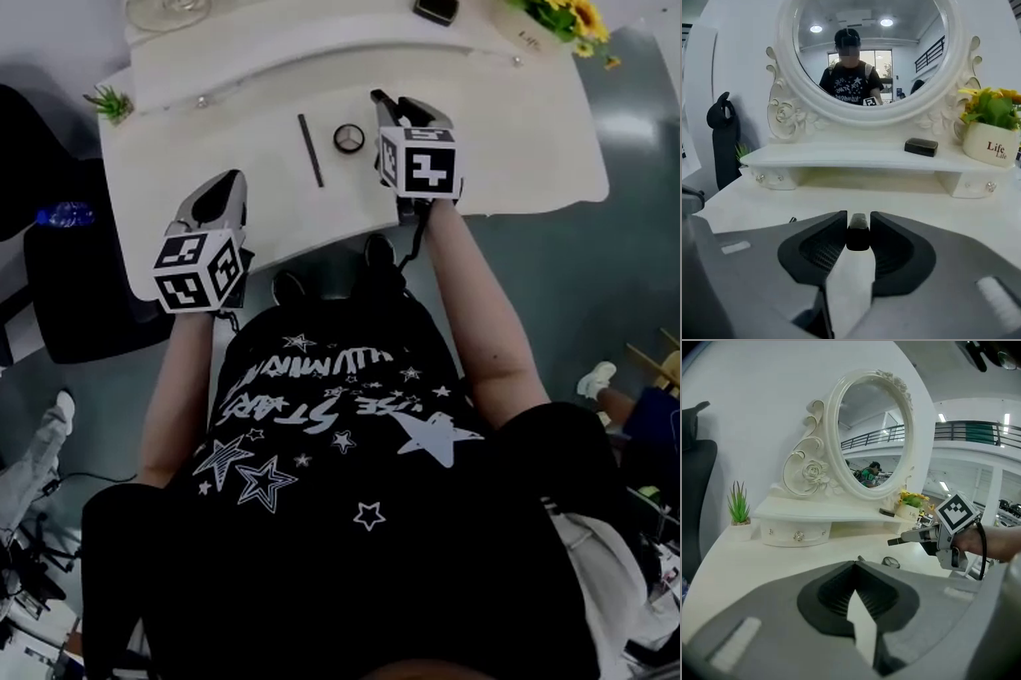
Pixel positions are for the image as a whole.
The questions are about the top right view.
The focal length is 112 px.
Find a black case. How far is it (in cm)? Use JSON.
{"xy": [920, 146], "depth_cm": 21.1}
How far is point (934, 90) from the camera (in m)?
0.21
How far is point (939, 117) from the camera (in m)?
0.25
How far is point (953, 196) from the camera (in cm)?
20.9
